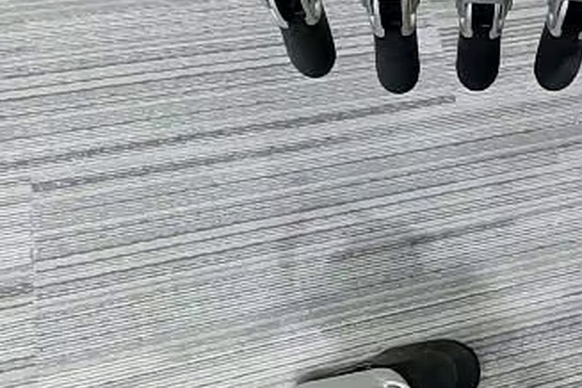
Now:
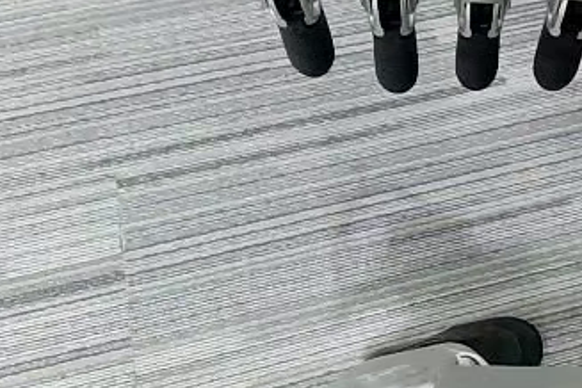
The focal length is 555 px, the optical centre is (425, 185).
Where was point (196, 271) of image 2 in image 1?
[114, 285]
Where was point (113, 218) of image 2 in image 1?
[24, 224]
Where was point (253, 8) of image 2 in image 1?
[195, 9]
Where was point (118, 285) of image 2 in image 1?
[25, 298]
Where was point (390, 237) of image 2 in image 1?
[329, 253]
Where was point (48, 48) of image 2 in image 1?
out of view
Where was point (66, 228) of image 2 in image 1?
out of view
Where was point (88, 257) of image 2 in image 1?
out of view
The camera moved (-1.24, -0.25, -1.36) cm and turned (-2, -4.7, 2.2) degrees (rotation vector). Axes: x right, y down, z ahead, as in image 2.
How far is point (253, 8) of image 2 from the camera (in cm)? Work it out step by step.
Match in image 1: (195, 9)
Lens distortion: small
Without the rotation = (195, 9) rotated by (2, 4.7, -2.2) degrees = (238, 1)
Shift in x = 238 - 253 = -15 px
Pixels from centre = 238 - 425 = -187 px
Depth = (focal length * move right - pixels from centre * move ahead) / shift = (555 * (-1.24) - (-187) * (-1.36)) / (-15) = (-688.2 - 254.32) / (-15) = -942.52 / (-15) = 62.8 cm
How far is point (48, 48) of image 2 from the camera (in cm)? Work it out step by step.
Match in image 1: out of view, so can't triangulate
Estimated depth ≈ 61.4 cm
